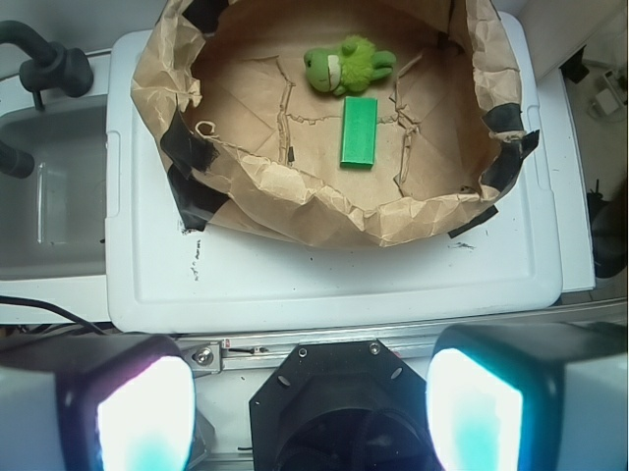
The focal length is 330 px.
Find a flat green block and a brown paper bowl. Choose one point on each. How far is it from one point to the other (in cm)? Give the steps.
Flat green block: pixel (358, 131), depth ≈ 28.2 cm
Brown paper bowl: pixel (295, 202), depth ≈ 18.6 cm
Difference across the image ≈ 9.1 cm
Depth difference = 28.2 - 18.6 = 9.6 cm
Total distance = √(difference across the image² + depth difference²) = √(9.1² + 9.6²) = 13.2 cm
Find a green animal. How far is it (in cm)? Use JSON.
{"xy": [346, 67], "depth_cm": 26.9}
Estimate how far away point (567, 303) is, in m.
0.276
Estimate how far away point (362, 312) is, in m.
0.275
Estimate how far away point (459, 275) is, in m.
0.277
